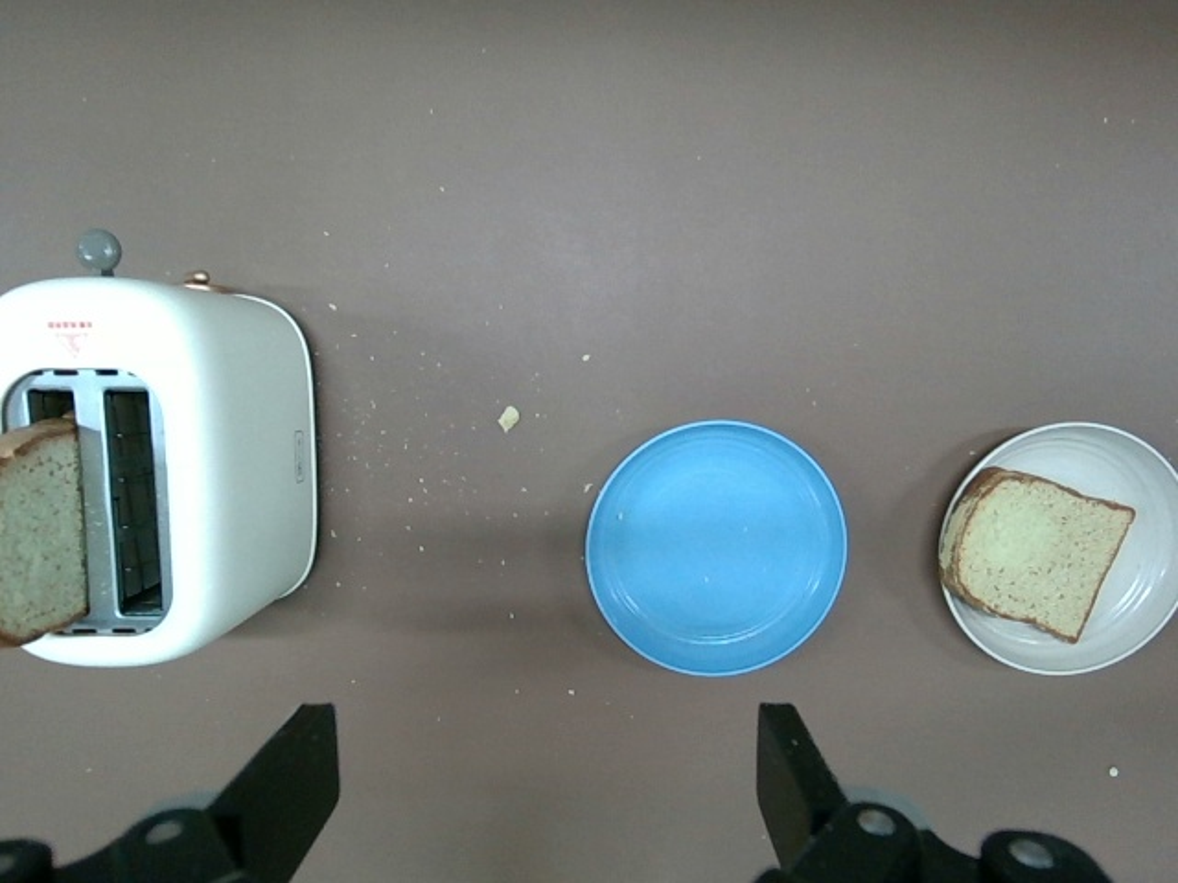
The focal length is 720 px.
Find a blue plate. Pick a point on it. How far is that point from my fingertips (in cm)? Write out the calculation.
Where the fingertips would meet: at (550, 718), depth ≈ 16.4 cm
Blue plate: at (718, 528), depth ≈ 55.5 cm
Forward = object depth - fingertip depth = 55.5 - 16.4 = 39.1 cm
Right of the fingertips ≈ 10.7 cm
Down from the fingertips ≈ 0.0 cm
Distance = √(forward² + right² + down²) = √(39.1² + 10.7² + 0.0²) = 40.5 cm
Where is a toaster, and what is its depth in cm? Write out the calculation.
Location: (186, 387)
Edge pixels: (152, 282), (166, 659)
Apparent size = √((166 - 152)² + (659 - 282)²) = 377 px
True size ≈ 21.3 cm
Distance from the camera = focal length · true size / apparent size = 720 · 21.3 / 377 = 40.7 cm
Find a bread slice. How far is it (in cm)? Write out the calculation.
Location: (1027, 543)
Edge pixels: (1003, 617), (1054, 483)
Apparent size = √((1054 - 1003)² + (617 - 483)²) = 143 px
True size ≈ 10.8 cm
Distance from the camera = focal length · true size / apparent size = 720 · 10.8 / 143 = 54.4 cm
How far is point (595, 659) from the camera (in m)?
0.572
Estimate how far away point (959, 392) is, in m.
0.553
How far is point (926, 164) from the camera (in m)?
0.533
